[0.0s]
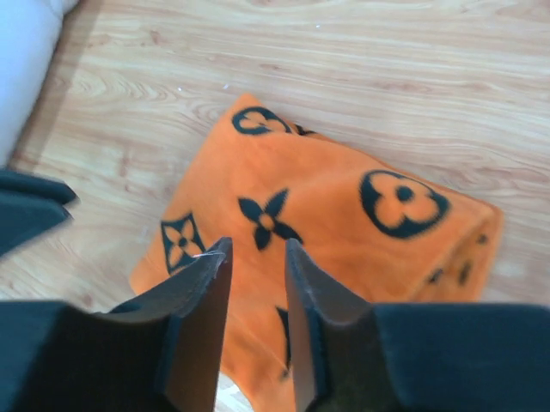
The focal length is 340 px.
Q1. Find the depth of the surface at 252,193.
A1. About 25.6 centimetres.

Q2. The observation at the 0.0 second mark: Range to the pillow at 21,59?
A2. About 43.7 centimetres.

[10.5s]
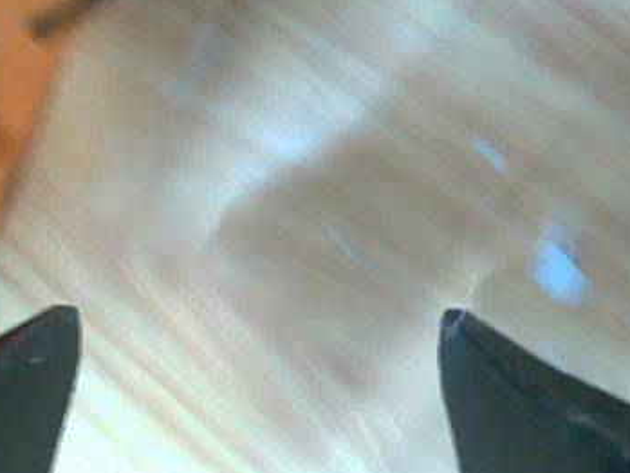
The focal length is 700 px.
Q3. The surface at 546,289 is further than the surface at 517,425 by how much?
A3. About 4.4 centimetres.

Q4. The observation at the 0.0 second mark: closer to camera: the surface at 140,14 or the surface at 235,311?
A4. The surface at 235,311.

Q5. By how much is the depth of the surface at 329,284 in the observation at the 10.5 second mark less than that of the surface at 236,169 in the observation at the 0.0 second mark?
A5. 10.1 centimetres.

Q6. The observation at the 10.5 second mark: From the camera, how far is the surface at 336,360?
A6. About 17.2 centimetres.

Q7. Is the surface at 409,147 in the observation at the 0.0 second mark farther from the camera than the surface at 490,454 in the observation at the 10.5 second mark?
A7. Yes.

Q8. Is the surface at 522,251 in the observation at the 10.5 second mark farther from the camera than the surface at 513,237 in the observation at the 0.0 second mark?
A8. No.

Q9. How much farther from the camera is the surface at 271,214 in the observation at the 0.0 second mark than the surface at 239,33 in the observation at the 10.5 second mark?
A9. 9.1 centimetres.

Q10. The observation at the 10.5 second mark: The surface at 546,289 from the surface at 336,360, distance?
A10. About 5.2 centimetres.

